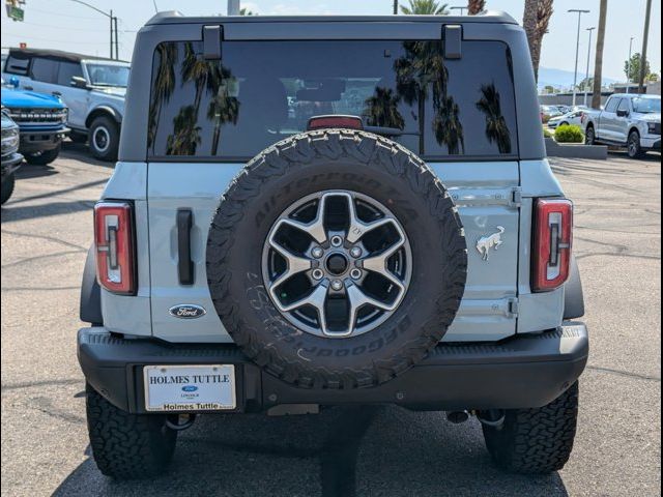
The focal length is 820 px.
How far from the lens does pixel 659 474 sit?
366 cm

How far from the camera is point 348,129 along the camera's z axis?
113 inches

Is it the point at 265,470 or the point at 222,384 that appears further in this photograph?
the point at 265,470

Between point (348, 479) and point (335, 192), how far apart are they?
1433 mm

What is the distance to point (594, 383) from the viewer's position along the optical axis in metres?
4.86

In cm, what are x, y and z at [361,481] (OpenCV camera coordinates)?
(13, 101, 354)

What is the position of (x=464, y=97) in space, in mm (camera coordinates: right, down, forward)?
(518, -587, 3193)

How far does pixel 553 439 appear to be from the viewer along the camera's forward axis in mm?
3447

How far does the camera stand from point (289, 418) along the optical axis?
4.32 m

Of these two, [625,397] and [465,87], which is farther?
[625,397]

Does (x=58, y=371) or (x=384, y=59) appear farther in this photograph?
(x=58, y=371)

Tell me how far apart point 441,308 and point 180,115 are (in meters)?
1.26

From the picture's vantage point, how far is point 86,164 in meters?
16.5

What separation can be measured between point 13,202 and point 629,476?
998 cm

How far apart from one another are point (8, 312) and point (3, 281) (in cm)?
109

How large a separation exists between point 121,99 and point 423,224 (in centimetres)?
1464

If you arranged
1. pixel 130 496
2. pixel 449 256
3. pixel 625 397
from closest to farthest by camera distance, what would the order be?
pixel 449 256, pixel 130 496, pixel 625 397

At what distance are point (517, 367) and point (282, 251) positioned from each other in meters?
1.00

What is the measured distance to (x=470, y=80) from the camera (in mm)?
3203

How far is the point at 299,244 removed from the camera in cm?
287

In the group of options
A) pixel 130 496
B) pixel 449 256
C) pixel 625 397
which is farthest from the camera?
pixel 625 397

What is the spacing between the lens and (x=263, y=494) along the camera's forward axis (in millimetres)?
3434

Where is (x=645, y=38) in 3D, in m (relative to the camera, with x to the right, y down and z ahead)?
(18.46, -12.32, 48.16)
